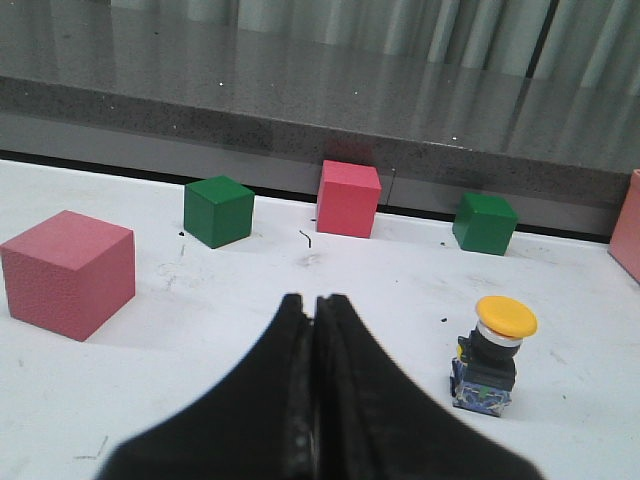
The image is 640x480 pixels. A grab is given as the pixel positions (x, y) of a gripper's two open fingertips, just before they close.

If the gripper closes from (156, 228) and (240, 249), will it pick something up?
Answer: No

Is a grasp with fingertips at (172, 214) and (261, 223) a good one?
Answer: Yes

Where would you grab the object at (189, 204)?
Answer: [[181, 206], [254, 226]]

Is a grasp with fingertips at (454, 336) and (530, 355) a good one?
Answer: Yes

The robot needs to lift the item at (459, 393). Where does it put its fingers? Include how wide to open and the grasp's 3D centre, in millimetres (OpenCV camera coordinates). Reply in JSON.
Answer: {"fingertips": [[448, 339], [536, 356]], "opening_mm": 59, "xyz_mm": [114, 86, 328]}

